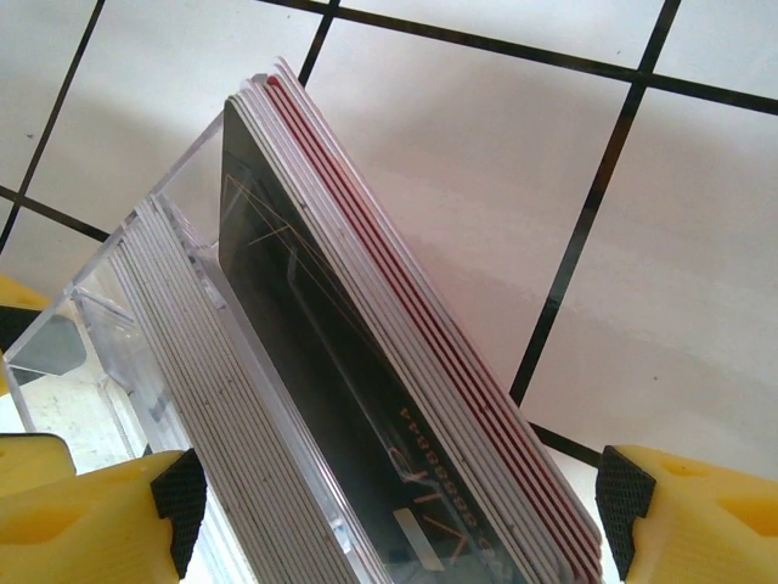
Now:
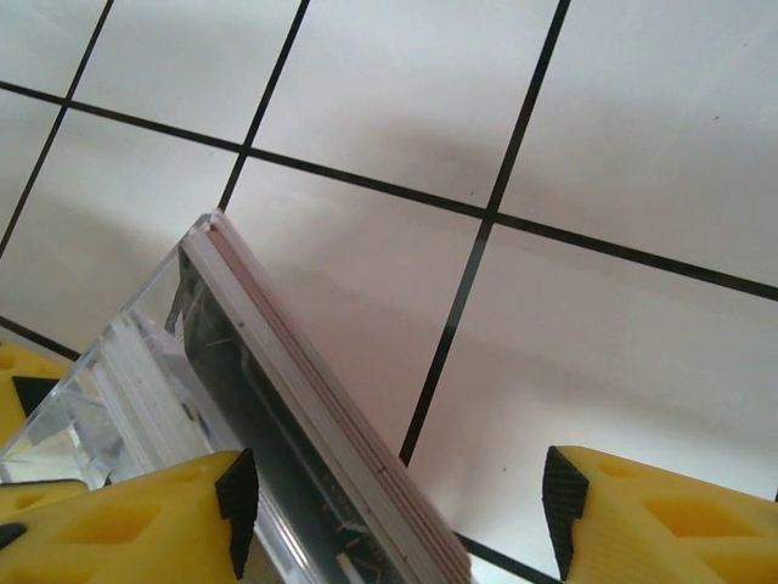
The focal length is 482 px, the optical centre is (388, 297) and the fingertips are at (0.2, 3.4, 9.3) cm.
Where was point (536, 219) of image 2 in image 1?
[698, 79]
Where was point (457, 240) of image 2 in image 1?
[596, 115]
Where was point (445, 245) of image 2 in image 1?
[579, 121]
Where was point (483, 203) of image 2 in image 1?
[633, 63]
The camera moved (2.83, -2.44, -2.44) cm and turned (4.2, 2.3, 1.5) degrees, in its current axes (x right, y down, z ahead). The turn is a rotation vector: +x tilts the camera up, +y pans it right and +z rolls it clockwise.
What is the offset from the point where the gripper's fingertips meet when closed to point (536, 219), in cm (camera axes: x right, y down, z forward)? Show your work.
In image 1: (698, 79)
Lens distortion: small
Corrected for the turn = (698, 79) rotated by (-4.2, -2.3, -1.5) degrees = (658, 118)
Parallax in x = 658 − 536 = 122 px
Pixels from centre = 658 − 388 = 270 px
Depth = (focal length × move right − pixels from centre × move ahead) ÷ parallax = (482 × 2.83 − 270 × (-2.44)) ÷ 122 = (1364.06 − (-658.8)) ÷ 122 = 2022.86 ÷ 122 = 16.6 cm
Right of the camera = (x − centre x) × depth ÷ focal length = (536 − 388) × 16.6 ÷ 482 = 5.1 cm
Down from the camera = (y − centre y) × depth ÷ focal length = (219 − 297) × 16.6 ÷ 482 = -2.7 cm
From the fingertips = (right, down, depth) − fingertips = (5.1, -2.7, 16.6) − (0.2, 3.4, 9.3) = (4.9, -6.1, 7.3) cm
If I closed now, would that point be between the fingertips? no
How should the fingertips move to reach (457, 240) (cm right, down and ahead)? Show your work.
In image 1: (596, 115)
Lens distortion: small
Corrected for the turn = (596, 115) rotated by (-4.2, -2.3, -1.5) degrees = (565, 152)
Parallax in x = 565 − 457 = 108 px
Pixels from centre = 565 − 388 = 177 px
Depth = (focal length × move right − pixels from centre × move ahead) ÷ parallax = (482 × 2.83 − 177 × (-2.44)) ÷ 108 = (1364.06 − (-431.88)) ÷ 108 = 1795.94 ÷ 108 = 16.6 cm
Right of the camera = (x − centre x) × depth ÷ focal length = (457 − 388) × 16.6 ÷ 482 = 2.4 cm
Down from the camera = (y − centre y) × depth ÷ focal length = (240 − 297) × 16.6 ÷ 482 = -2.0 cm
From the fingertips = (right, down, depth) − fingertips = (2.4, -2.0, 16.6) − (0.2, 3.4, 9.3) = (2.2, -5.4, 7.3) cm
If I closed now, would that point be between the fingertips? no
